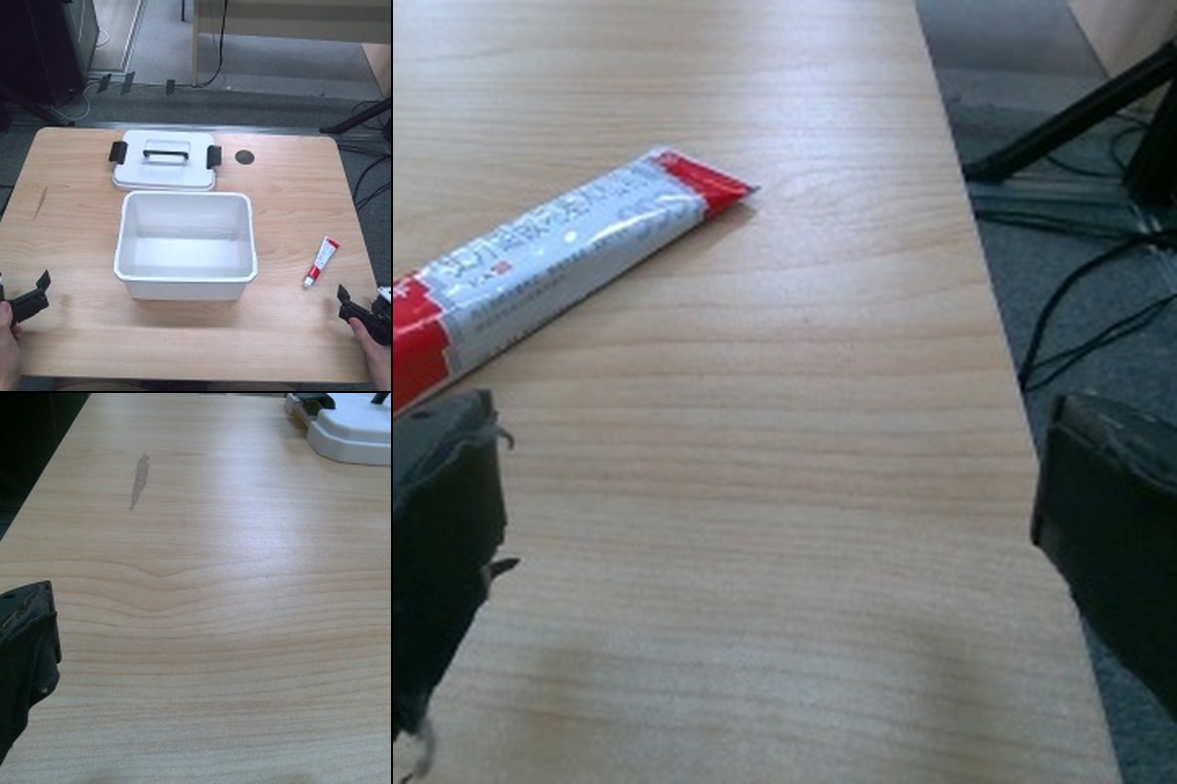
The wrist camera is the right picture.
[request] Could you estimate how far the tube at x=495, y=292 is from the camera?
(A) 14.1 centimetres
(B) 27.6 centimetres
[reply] (A) 14.1 centimetres
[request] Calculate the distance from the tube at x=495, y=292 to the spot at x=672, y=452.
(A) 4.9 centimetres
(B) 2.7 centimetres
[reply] (A) 4.9 centimetres
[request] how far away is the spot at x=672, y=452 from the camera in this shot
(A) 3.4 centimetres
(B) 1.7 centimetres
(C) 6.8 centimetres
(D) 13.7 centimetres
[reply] (D) 13.7 centimetres
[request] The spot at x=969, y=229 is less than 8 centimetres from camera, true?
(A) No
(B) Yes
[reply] (A) No
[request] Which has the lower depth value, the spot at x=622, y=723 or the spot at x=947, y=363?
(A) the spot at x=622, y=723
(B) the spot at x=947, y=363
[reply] (A) the spot at x=622, y=723
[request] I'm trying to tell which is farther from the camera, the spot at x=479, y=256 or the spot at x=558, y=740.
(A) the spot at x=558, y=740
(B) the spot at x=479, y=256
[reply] (B) the spot at x=479, y=256
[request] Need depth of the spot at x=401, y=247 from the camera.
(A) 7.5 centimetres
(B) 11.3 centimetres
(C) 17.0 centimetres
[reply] (C) 17.0 centimetres
